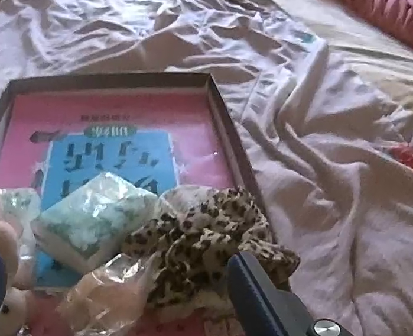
- estimated depth of pixel (120, 163) (inches): 12.4
- the scrunchie near (203, 242) distance to camera (inches): 7.7
- pixel (382, 32) range from camera (inches): 28.2
- the scrunchie near (203, 242) → pixel (207, 162) length (inches): 5.6
- pixel (330, 202) depth value (inches): 11.9
- spatial distance pixel (365, 225) to pixel (120, 163) (inches): 8.9
- pixel (207, 162) camera range (inches): 13.0
